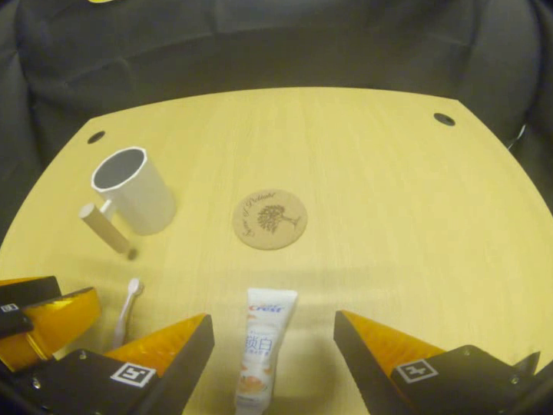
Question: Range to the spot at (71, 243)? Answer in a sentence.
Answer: The camera depth at the spot at (71, 243) is 28.7 centimeters.

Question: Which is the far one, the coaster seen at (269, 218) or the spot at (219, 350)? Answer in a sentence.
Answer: Between the spot at (219, 350) and the coaster seen at (269, 218), the one that lies farther from the camera is the coaster seen at (269, 218).

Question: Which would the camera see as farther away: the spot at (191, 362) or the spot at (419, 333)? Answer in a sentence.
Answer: Looking at the spot at (191, 362) and the spot at (419, 333), the one further back is the spot at (419, 333).

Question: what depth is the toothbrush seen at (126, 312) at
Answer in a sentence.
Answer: The camera sees the toothbrush seen at (126, 312) at a depth of 21.2 centimeters.

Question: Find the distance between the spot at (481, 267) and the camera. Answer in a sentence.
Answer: From the viewpoint of this photo, the spot at (481, 267) is 22.3 centimeters away.

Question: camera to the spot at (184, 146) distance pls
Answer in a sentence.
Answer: In this image, the depth of the spot at (184, 146) is roughly 42.4 centimeters.

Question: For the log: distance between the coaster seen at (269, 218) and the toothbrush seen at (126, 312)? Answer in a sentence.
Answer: A straight line from the coaster seen at (269, 218) to the toothbrush seen at (126, 312) would be 21.3 centimeters long.

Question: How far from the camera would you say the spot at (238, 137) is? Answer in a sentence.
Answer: Looking through the camera, the spot at (238, 137) is about 42.8 centimeters away.

